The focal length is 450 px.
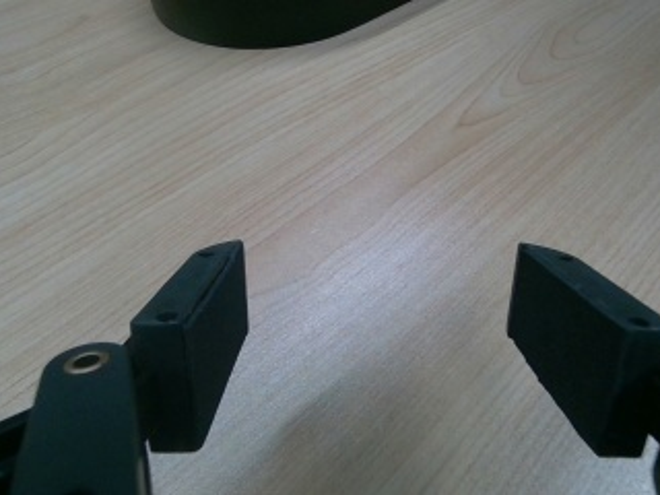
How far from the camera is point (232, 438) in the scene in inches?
4.72

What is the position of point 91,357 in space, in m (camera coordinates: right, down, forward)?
(-0.036, 0.017, 0.068)

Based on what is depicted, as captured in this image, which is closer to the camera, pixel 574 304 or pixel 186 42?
pixel 574 304

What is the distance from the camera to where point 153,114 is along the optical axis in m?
0.208

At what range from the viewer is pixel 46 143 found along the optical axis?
19.8 centimetres

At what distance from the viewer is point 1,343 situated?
139 mm

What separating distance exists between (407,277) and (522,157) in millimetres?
77

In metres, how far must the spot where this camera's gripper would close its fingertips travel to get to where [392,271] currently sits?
0.038

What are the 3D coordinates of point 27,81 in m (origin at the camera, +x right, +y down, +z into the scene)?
(-0.154, -0.085, 0.229)

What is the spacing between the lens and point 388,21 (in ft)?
0.824

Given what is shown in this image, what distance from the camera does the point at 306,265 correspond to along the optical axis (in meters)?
0.153

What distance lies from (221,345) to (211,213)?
9.4 cm

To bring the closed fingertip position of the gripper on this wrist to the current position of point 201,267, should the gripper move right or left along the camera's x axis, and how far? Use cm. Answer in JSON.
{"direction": "left", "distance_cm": 3.6}

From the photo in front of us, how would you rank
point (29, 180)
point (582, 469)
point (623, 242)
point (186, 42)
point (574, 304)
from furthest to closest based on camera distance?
point (186, 42)
point (29, 180)
point (623, 242)
point (582, 469)
point (574, 304)

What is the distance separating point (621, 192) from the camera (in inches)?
6.55

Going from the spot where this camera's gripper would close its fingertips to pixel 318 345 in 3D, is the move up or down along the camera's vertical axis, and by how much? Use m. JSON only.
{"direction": "down", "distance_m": 0.022}

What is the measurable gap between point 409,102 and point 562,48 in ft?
0.306

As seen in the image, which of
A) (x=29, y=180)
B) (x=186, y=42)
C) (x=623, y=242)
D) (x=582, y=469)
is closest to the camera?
(x=582, y=469)

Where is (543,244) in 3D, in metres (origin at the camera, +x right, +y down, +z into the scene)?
(0.074, -0.001, 0.154)

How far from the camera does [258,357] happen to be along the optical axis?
13.3cm

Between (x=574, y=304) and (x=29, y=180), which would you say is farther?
(x=29, y=180)

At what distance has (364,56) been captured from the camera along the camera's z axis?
0.758 feet

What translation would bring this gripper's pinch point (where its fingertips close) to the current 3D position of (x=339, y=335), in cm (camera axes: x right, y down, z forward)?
(-0.8, 1.9, 2.3)

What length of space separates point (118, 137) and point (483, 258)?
0.162 metres

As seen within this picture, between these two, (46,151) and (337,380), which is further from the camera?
(46,151)

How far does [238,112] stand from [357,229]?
8.9 cm

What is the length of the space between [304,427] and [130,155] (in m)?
0.137
